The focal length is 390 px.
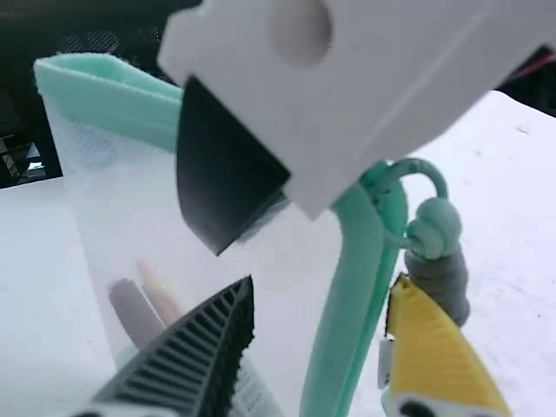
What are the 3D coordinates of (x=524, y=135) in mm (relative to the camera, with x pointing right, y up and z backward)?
(329, 102, -526)

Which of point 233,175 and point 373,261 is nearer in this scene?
point 233,175

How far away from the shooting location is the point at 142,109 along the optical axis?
4.32 inches

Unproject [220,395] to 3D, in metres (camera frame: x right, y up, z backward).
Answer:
(-0.014, -0.043, -0.093)

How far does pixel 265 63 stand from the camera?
0.226 ft

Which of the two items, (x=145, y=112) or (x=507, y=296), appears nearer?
(x=145, y=112)

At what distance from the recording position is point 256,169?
8.0 centimetres

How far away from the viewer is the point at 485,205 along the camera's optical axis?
0.413 meters

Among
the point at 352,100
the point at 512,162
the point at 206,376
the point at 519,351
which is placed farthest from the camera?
the point at 512,162

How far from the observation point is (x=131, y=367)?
0.294 feet

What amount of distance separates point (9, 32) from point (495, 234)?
0.578 metres

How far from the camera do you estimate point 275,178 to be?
7.8 centimetres

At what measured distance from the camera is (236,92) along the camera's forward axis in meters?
0.074

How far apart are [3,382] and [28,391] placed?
23 mm

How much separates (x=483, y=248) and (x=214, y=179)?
346 mm

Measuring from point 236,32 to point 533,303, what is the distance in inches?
13.42

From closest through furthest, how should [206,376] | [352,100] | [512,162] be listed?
1. [352,100]
2. [206,376]
3. [512,162]

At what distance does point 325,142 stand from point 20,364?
1.053ft

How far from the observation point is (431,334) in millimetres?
94

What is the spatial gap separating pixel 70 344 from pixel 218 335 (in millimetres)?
258

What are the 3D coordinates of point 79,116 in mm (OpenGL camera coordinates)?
(-59, 28, -118)

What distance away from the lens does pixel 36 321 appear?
0.318 metres

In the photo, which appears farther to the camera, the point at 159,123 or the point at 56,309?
the point at 56,309
